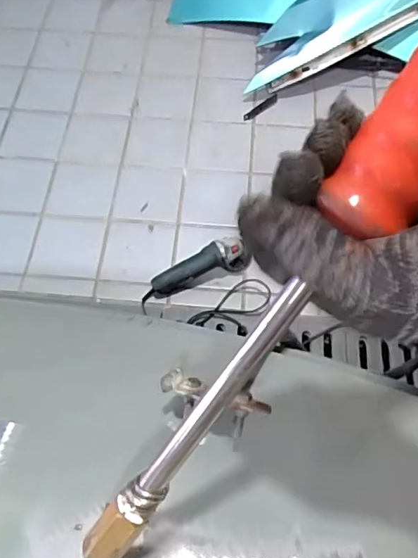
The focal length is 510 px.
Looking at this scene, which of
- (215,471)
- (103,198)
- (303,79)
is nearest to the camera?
(215,471)

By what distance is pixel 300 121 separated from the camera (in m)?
1.70

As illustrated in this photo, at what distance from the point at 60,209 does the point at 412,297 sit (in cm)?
144.1

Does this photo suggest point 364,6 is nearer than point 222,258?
No

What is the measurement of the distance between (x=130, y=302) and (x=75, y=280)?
16.1 cm

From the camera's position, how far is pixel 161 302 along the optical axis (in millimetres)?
1402

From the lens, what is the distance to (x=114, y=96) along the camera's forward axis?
70.42 inches

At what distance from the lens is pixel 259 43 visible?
180.4 cm

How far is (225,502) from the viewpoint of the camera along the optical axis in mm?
360

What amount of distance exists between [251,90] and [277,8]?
375 millimetres

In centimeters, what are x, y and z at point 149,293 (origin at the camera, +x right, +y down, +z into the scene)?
(-16.1, 3.8, 139.5)

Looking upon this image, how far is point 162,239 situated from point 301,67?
756 mm

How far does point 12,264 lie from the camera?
1482 millimetres

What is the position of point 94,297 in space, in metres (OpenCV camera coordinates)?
(-0.317, 0.050, 1.419)

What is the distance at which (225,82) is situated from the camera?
1.72 meters

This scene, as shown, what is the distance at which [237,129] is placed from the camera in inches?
67.56

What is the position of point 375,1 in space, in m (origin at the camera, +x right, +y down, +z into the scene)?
(0.534, -0.888, 1.632)

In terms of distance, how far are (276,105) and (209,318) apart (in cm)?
81.2

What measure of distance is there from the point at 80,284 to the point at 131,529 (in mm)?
1155

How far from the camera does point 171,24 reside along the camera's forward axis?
1.81m

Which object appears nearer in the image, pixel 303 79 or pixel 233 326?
pixel 233 326

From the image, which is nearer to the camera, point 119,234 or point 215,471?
point 215,471

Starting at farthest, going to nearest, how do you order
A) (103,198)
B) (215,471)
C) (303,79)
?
(303,79), (103,198), (215,471)
